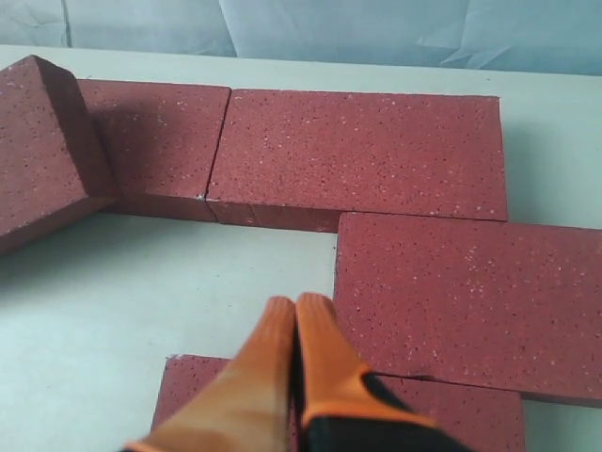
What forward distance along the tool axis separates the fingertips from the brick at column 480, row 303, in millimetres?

176 mm

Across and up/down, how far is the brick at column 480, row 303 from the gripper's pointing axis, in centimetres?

12.7 cm to the right, then 10.3 cm down

